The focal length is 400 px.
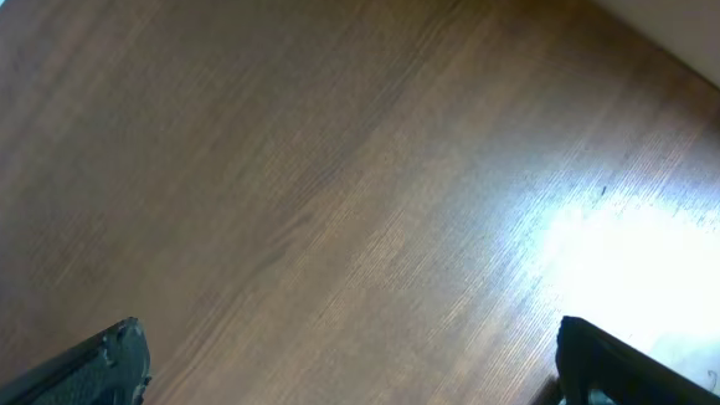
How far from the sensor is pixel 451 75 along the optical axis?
44.2 cm

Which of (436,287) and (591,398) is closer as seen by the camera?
(591,398)

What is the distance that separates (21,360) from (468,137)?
1.789 ft

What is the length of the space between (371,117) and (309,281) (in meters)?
0.190

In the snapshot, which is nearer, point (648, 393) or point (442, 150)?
point (648, 393)

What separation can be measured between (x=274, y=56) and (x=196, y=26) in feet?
0.312

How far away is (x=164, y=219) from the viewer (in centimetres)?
43.1

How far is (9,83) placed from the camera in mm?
430

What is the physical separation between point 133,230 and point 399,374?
0.328 m

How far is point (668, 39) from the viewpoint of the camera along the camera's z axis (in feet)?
1.418

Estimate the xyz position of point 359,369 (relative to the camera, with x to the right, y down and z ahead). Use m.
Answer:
(-0.001, 0.178, 0.434)

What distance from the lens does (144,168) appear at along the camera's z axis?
432mm

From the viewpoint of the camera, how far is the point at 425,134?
1.443ft

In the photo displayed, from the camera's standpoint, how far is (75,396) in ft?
0.231

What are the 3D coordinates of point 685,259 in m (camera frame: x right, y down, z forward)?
(0.348, 0.060, 0.444)

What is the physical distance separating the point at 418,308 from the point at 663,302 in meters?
0.260

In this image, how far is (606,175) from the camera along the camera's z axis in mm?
444

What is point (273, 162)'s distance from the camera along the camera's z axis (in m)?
0.435

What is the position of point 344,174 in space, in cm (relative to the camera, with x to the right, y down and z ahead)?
(-1.7, -3.0, 43.7)

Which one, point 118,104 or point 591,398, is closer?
point 591,398

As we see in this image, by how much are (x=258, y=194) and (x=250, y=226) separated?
1.43 inches
